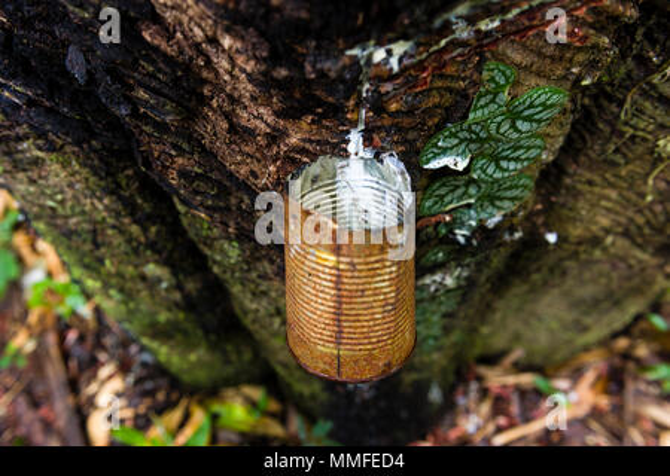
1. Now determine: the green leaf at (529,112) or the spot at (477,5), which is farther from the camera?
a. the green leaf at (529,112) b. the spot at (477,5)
a
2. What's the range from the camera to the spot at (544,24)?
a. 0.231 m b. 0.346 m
b
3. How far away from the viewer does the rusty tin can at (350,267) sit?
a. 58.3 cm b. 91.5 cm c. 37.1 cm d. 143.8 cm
c
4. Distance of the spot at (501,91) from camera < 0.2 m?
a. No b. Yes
a
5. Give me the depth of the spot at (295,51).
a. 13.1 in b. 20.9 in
a
